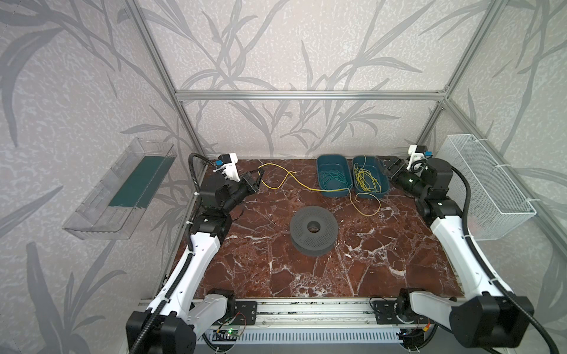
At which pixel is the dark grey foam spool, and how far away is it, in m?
(317, 235), 0.873 m
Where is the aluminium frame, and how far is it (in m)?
(197, 142), 1.157 m
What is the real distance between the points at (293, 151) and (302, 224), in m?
0.49
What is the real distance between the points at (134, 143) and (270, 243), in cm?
63.3
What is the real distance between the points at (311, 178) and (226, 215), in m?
0.64
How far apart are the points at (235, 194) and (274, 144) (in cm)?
63.6
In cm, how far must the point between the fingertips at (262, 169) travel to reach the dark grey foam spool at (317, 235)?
35.5
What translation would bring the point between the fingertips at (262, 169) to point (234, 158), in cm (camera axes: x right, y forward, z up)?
-7.7, -6.7, 3.2
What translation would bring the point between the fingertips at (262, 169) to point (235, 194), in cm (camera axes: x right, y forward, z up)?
-6.2, -10.6, -7.5
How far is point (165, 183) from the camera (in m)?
0.94
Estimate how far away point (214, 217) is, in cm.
56.8
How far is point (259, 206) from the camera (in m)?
1.04
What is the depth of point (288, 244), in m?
0.92
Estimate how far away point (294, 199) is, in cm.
106.8
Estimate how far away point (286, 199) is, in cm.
106.6
